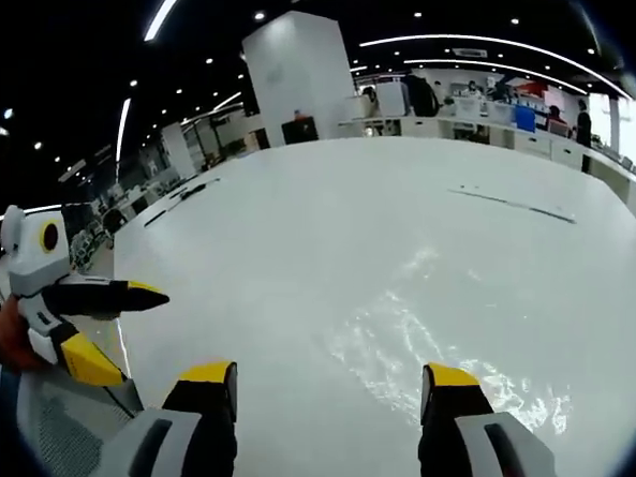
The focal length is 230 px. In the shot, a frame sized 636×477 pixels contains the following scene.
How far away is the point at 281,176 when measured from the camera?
730 mm

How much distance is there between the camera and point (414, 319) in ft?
0.616

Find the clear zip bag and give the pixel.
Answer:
(434, 341)

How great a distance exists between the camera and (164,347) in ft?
0.707

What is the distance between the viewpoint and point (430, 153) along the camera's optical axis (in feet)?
2.134

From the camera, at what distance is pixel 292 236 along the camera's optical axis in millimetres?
370

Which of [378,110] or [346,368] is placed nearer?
[346,368]

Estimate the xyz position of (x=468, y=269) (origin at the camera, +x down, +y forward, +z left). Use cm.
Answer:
(3.4, 21.8, -17.3)

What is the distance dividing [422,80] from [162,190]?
16.129 ft

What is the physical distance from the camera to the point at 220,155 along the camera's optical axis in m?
4.994

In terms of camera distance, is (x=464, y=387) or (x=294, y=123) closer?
(x=464, y=387)

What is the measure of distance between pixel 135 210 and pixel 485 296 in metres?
5.131

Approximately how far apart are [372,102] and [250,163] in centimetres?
170.8

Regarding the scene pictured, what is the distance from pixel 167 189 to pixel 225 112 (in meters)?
2.344

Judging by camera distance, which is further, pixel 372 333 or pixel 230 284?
pixel 230 284

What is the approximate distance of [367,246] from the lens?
0.986ft

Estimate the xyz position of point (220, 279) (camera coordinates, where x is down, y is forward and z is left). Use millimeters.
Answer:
(59, 313, 147)

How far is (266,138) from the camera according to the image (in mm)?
2754
